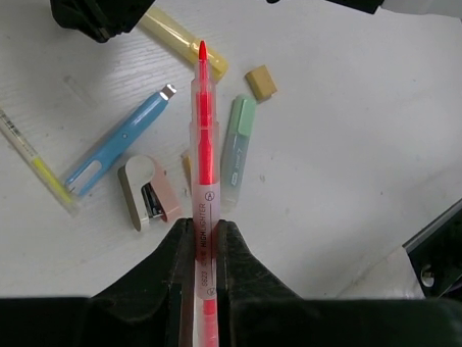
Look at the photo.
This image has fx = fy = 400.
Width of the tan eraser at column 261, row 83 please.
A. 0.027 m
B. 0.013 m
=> A
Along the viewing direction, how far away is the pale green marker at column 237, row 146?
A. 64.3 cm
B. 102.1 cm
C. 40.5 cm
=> C
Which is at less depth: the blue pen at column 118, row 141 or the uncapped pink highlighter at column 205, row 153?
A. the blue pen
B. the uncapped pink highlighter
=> B
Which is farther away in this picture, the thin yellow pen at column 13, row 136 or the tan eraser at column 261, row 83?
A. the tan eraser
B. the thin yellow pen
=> A
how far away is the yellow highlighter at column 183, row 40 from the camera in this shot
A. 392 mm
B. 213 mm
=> A
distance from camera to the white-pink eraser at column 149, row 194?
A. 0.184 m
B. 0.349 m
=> B
